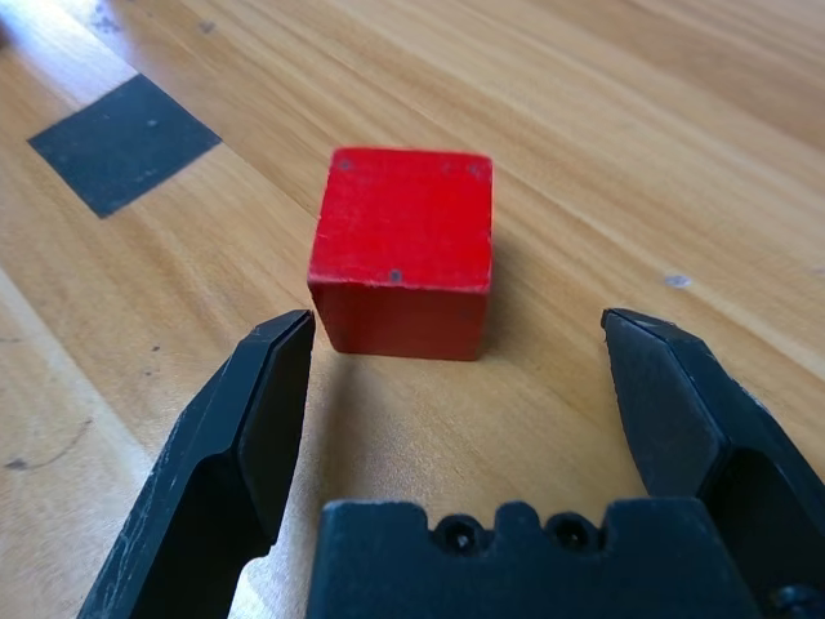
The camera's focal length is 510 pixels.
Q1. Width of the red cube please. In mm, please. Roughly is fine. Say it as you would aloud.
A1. thirty-nine millimetres

